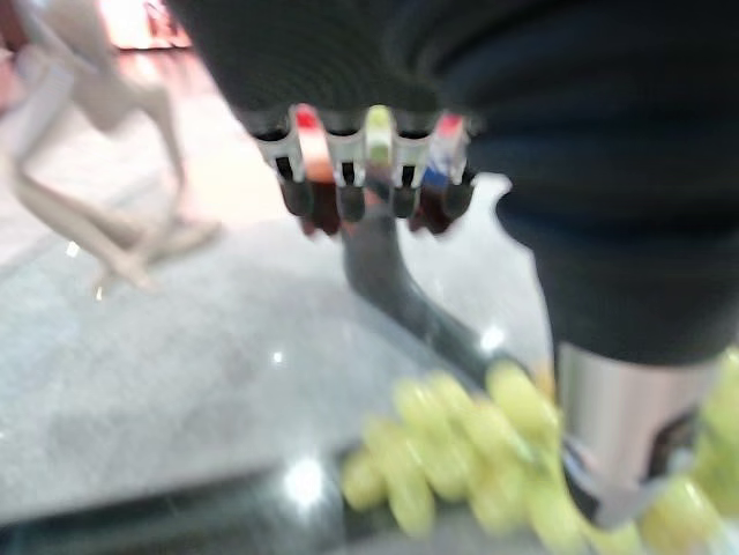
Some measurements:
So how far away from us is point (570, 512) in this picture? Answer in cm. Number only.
18
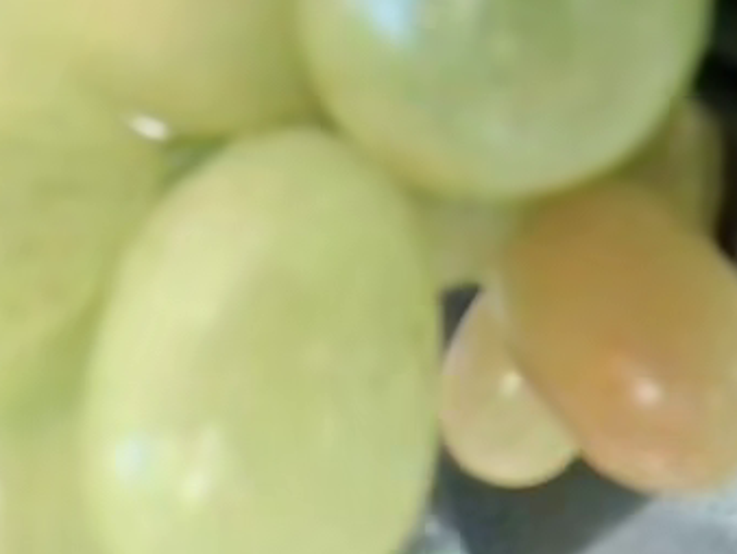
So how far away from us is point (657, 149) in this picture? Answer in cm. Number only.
7
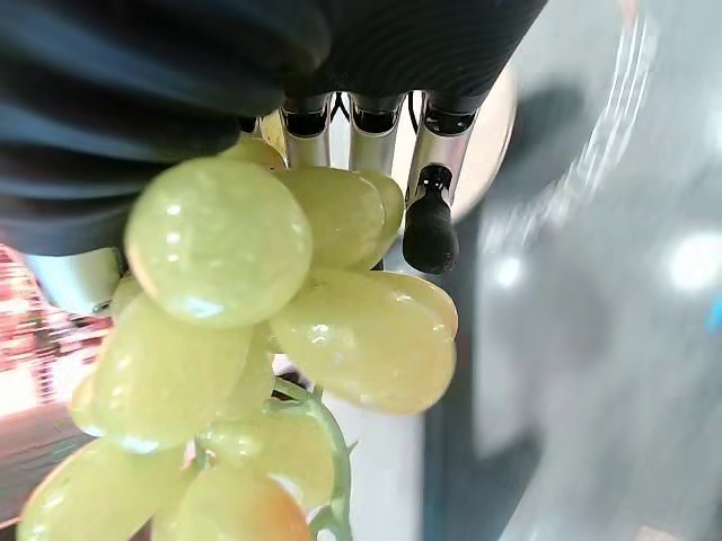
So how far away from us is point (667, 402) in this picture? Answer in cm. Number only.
29
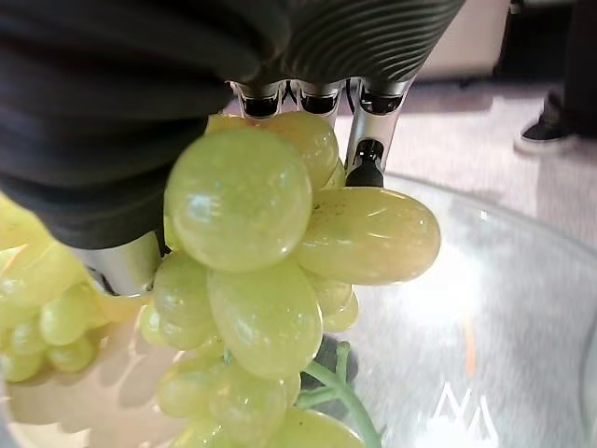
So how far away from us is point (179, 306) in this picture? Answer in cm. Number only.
8
